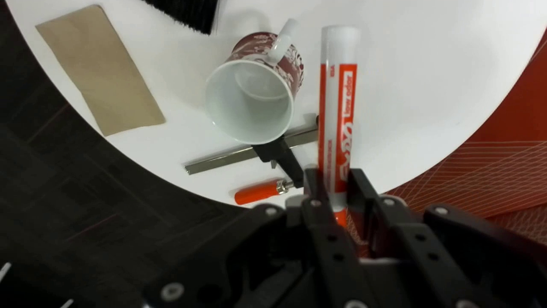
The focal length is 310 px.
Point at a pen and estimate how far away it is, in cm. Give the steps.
Pixel: (337, 106)
Edge pixels: (319, 124), (352, 127)
Size in pixels = √((352 − 319)² + (127 − 124)²) = 33 px
Real size ≈ 1.7 cm
Distance from the camera = focal length × real size ÷ size in pixels = 310 × 1.7 ÷ 33 = 16.0 cm
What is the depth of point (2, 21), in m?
1.217
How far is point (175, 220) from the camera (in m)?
1.883
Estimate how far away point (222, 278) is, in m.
0.089
